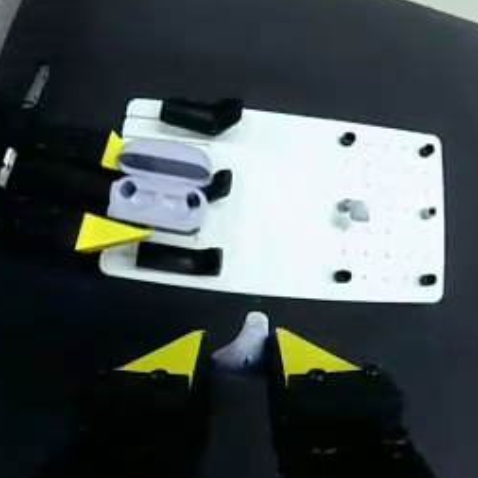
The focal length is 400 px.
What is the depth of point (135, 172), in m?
0.194
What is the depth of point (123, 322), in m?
0.301
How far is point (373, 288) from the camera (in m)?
0.319
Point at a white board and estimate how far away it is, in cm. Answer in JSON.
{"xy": [286, 240], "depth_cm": 32.4}
